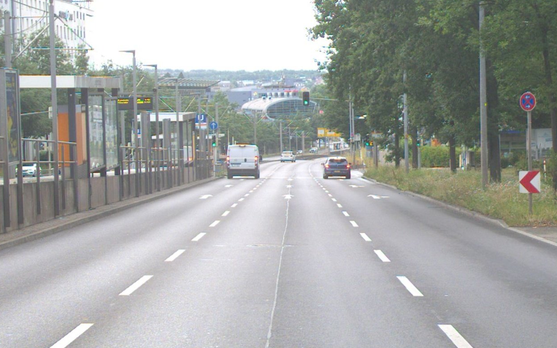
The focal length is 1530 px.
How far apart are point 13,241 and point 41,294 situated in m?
9.30

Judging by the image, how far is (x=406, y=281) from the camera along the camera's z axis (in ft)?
63.9

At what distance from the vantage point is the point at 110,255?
24187 millimetres

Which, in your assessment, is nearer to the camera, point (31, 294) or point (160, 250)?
point (31, 294)

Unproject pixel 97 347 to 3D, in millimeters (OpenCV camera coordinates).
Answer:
(-1488, 1412, 12570)

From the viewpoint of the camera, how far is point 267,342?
42.5 feet

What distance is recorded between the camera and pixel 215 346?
12.6 m

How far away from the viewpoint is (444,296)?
17355 mm

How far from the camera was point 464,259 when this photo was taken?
78.1 feet

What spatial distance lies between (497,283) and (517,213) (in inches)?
637

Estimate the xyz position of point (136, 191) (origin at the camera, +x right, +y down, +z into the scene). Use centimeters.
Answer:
(-454, 56, 4911)

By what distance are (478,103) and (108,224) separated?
15.8 meters

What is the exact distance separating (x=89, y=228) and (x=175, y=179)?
95.8 feet

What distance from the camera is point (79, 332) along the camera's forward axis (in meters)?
13.8

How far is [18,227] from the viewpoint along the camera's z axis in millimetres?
29221

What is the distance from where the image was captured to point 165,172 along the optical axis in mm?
58331

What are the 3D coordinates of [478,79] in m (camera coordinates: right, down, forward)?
(6.22, -2.93, 47.50)

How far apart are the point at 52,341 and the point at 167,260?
10.2 meters

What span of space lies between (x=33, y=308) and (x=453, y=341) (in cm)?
475
